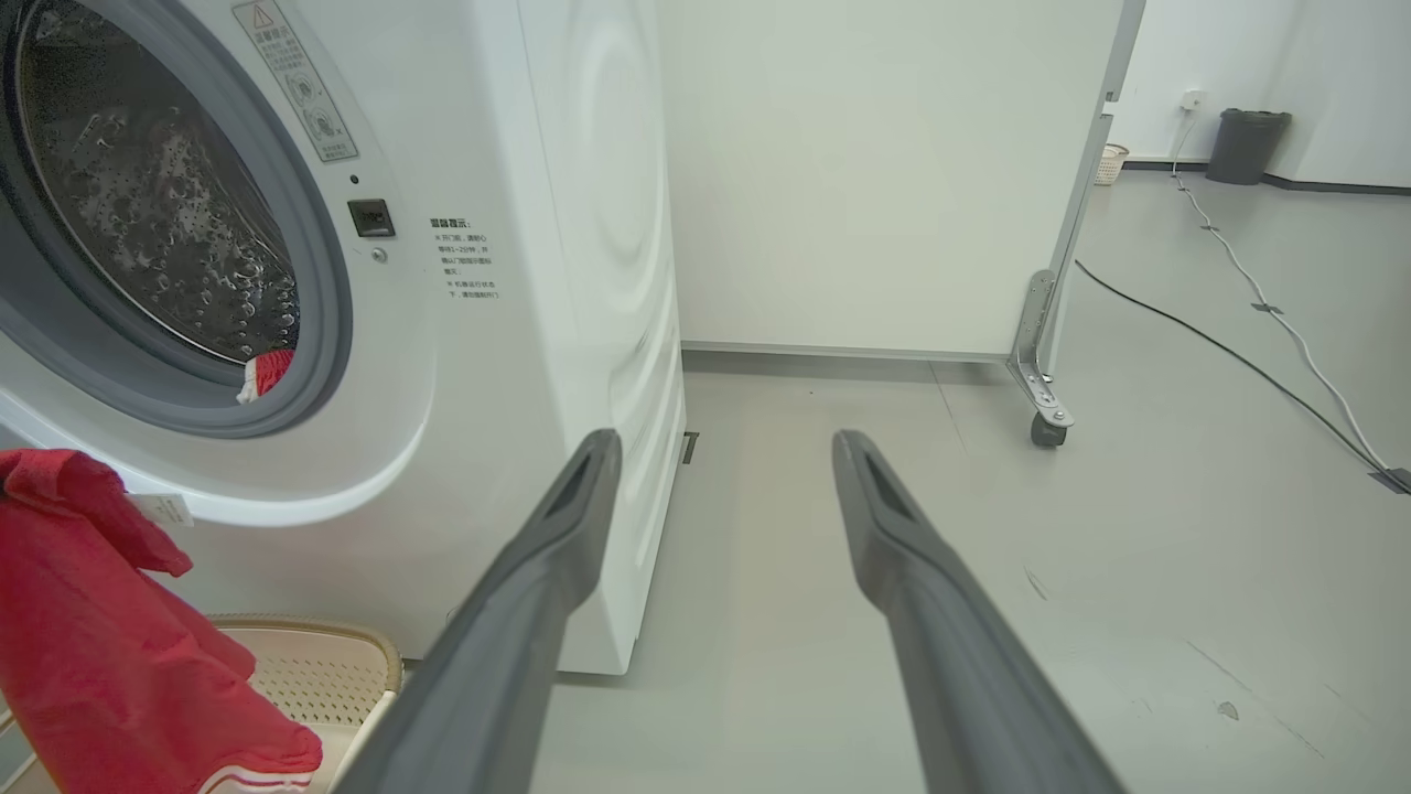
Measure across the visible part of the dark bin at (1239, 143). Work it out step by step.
Real size ~ 39.3 cm
Edges: (1217, 138), (1273, 152)
Apparent size = sqrt((1273 - 1217)**2 + (152 - 138)**2) = 58 px
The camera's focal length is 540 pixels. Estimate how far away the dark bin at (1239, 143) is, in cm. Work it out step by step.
Depth = focal length * real size / apparent size = 540 * 39.3 / 58 = 365.9 cm
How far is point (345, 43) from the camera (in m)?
0.253
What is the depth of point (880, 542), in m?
0.085
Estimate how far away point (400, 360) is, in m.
0.362
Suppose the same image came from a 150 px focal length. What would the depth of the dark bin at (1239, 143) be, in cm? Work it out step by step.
Depth = focal length * real size / apparent size = 150 * 39.3 / 58 = 101.6 cm
